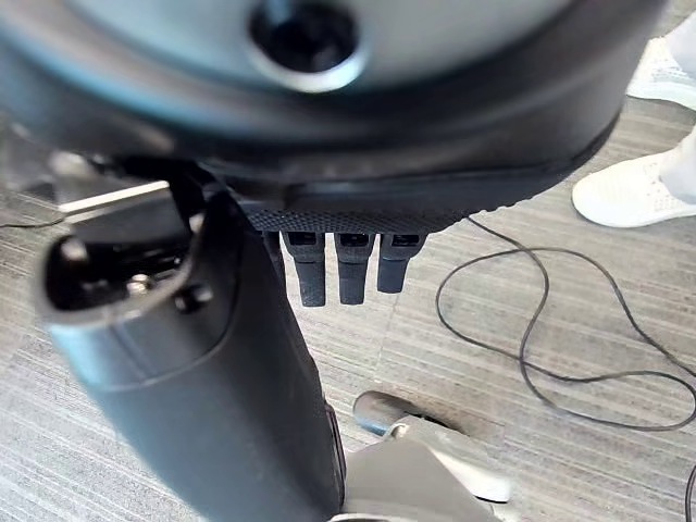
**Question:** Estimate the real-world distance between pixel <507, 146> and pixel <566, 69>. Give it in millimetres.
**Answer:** 13 mm

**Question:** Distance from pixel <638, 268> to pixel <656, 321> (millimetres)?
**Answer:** 102 mm

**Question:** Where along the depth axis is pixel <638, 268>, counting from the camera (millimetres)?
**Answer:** 621 mm

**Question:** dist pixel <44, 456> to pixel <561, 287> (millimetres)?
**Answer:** 1109 mm

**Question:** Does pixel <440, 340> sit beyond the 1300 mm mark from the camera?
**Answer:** No

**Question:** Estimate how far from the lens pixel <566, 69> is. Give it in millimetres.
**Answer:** 50 mm

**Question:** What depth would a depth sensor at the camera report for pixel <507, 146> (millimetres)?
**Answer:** 59 mm

